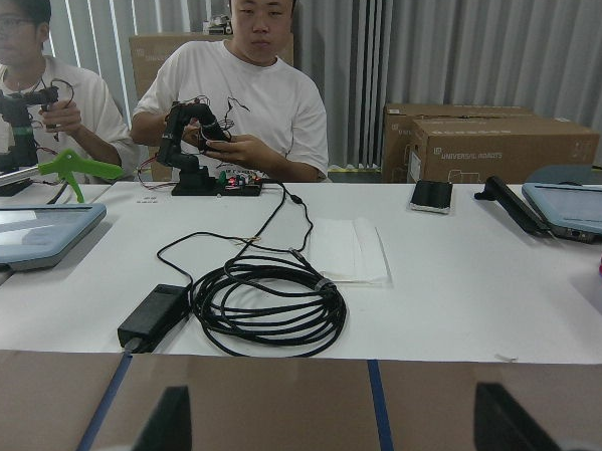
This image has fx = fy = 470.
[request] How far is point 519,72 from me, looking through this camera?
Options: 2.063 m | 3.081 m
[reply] 3.081 m
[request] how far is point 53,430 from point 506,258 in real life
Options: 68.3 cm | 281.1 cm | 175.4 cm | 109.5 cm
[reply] 68.3 cm
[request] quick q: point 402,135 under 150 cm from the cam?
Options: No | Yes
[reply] No
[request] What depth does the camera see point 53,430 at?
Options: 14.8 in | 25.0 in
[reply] 14.8 in
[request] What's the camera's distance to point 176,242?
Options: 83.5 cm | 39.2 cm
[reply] 83.5 cm
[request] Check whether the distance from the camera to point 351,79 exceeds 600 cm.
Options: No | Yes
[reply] No
